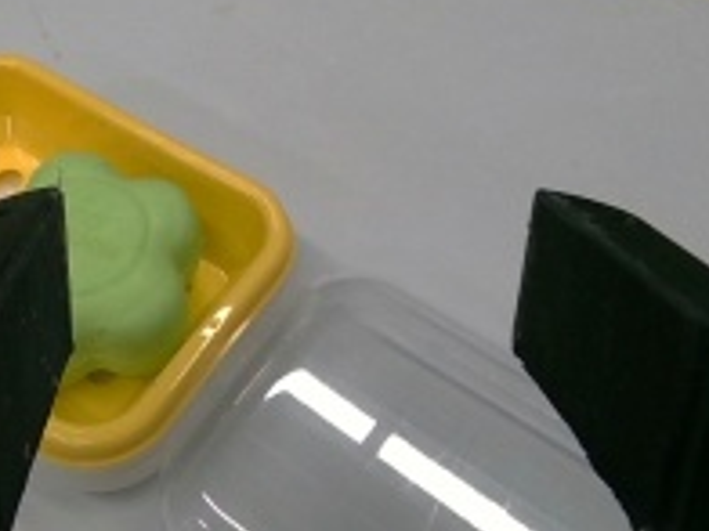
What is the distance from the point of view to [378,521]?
210mm

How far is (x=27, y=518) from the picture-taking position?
19.8 centimetres

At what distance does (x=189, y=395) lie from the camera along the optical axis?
0.189 metres

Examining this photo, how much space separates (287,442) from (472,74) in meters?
0.163

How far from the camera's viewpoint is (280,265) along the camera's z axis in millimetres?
210

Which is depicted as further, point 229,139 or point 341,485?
point 229,139

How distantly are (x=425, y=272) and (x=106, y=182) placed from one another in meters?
0.104

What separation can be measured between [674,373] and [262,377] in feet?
0.524

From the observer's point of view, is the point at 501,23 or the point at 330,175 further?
the point at 501,23

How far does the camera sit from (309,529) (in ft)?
0.678

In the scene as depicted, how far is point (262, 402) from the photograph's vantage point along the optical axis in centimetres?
22.3

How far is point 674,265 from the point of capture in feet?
0.279

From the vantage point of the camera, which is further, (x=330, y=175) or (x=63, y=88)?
(x=330, y=175)

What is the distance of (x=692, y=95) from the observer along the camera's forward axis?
312 millimetres

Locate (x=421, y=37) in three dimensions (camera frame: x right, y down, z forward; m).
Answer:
(0.025, -0.091, 0.315)

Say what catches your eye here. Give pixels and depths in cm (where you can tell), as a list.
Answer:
- green flower-shaped soap [132,254]: 19.2 cm
- clear lid [421,503]

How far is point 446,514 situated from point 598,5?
0.738 feet

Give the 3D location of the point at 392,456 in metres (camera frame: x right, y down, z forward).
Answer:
(0.009, 0.051, 0.220)
